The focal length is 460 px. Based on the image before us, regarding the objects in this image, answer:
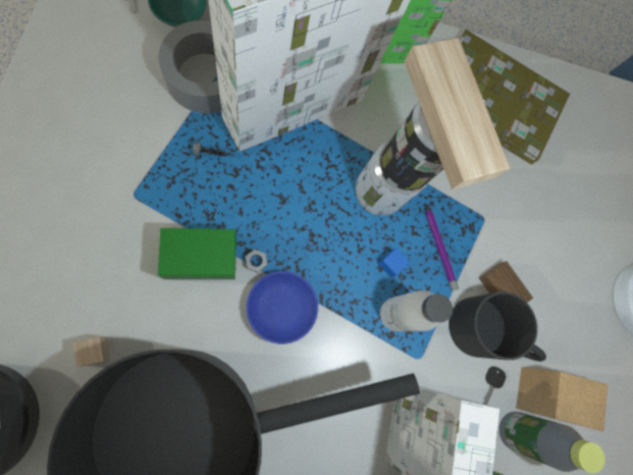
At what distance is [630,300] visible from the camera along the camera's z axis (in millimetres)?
643

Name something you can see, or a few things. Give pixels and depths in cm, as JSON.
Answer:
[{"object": "key", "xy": [493, 381], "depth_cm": 61.9}, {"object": "bowl", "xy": [281, 307], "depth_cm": 59.7}, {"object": "cube", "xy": [393, 263], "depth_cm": 60.8}]

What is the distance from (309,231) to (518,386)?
0.359m

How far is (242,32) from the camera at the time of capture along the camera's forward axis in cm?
39.1

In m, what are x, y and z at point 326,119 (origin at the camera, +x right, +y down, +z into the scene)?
(0.015, -0.173, 0.669)

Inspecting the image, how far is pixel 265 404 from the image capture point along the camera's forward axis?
22.62 inches

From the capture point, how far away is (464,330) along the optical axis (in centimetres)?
58.4

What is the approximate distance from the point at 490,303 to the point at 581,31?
1.703 meters

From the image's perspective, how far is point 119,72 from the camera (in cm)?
63.8

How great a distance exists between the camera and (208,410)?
1.836ft

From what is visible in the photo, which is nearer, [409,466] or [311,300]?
[409,466]

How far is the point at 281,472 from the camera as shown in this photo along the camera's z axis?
1.840 ft

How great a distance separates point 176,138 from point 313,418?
408mm

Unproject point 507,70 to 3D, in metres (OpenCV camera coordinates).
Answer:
(0.298, -0.261, 0.710)

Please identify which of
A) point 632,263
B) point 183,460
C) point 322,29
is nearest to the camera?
point 322,29

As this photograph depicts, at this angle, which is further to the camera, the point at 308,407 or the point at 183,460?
the point at 183,460

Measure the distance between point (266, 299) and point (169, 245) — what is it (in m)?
0.140

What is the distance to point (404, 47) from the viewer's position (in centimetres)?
66.5
